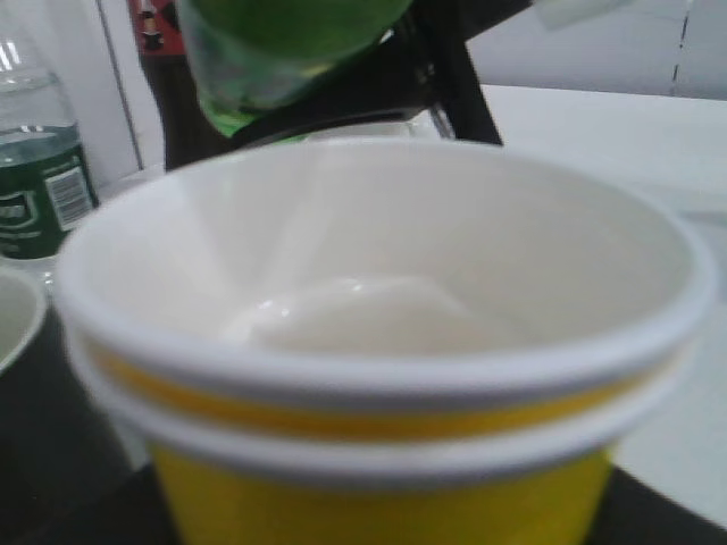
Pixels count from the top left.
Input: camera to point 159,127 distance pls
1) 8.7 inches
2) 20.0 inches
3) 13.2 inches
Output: 2
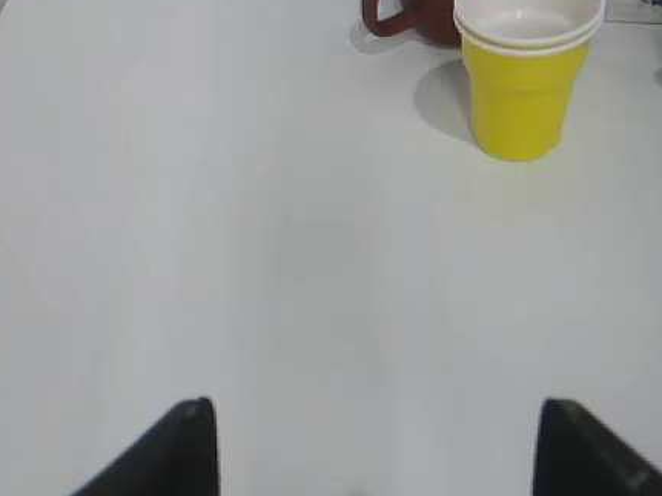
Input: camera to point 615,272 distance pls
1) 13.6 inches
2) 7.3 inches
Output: 1
